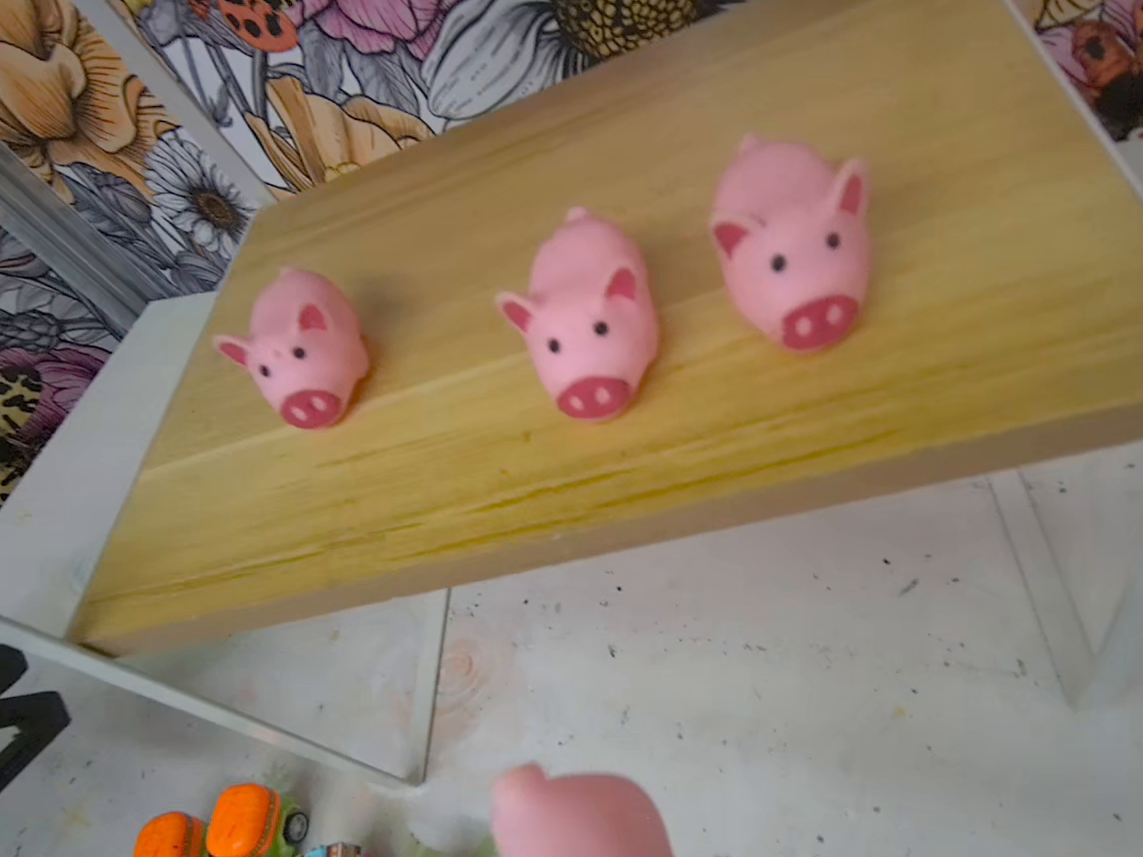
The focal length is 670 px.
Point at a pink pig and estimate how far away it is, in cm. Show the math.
Location: (790, 204)
Edges: (773, 339), (809, 148)
Size in the image = sqrt((809 - 773)**2 + (339 - 148)**2) = 194 px
Actual size ~ 4.0 cm
Distance = focal length * actual size / size in the image = 670 * 4.0 / 194 = 13.8 cm
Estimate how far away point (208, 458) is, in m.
0.216
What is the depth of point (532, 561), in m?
0.160
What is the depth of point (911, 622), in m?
0.277
